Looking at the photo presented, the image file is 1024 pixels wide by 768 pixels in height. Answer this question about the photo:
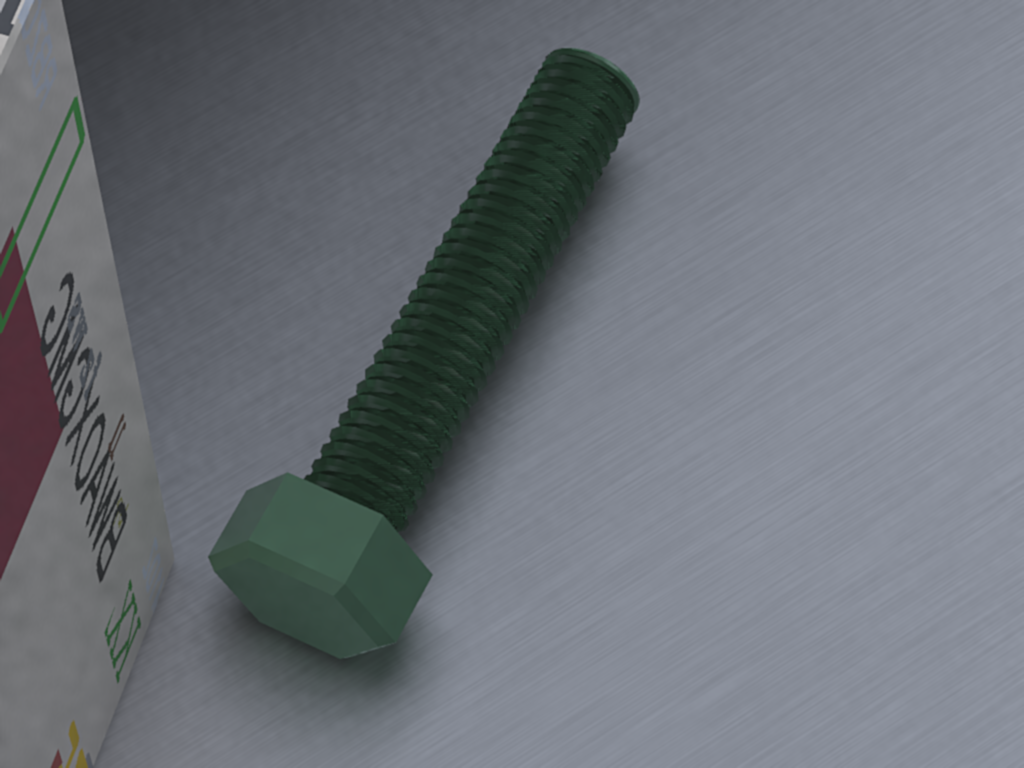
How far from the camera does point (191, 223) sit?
0.65m

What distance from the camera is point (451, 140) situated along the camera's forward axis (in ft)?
2.15

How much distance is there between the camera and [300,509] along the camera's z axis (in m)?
0.58

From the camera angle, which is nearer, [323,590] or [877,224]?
[323,590]

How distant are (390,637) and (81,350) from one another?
0.10 metres

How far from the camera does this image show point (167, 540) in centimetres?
60.5

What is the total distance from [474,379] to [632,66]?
0.08 m

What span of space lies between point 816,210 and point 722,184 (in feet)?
0.06

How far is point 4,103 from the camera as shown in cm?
44.4

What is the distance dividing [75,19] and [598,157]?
10.7 centimetres

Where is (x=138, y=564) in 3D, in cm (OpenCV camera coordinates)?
(-6.3, 3.0, 58.8)

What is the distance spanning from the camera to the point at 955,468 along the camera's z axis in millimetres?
624

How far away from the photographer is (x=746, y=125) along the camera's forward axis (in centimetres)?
65.6

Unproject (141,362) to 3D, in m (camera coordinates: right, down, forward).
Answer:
(-0.067, -0.004, 0.633)

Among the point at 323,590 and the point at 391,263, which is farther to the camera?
the point at 391,263

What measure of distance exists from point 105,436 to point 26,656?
1.43 inches

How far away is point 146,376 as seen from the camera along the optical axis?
0.63 m

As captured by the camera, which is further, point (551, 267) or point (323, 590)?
point (551, 267)

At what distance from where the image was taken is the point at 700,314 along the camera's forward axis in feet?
2.09

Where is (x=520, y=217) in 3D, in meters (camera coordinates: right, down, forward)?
(0.002, -0.029, 0.620)
